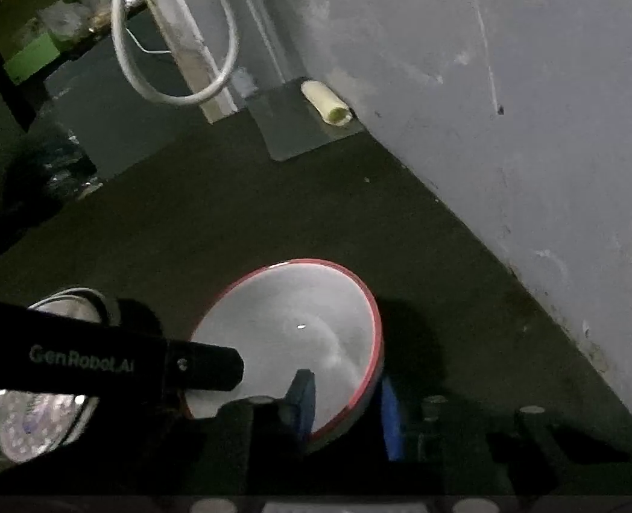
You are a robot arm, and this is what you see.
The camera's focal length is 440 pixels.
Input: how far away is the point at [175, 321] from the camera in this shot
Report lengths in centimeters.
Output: 26.1 cm
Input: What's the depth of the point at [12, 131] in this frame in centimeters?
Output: 158.0 cm
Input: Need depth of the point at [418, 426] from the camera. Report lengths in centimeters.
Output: 8.8 cm
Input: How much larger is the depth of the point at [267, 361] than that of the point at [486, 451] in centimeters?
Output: 10.6 cm
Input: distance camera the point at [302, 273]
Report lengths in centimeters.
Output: 17.8 cm
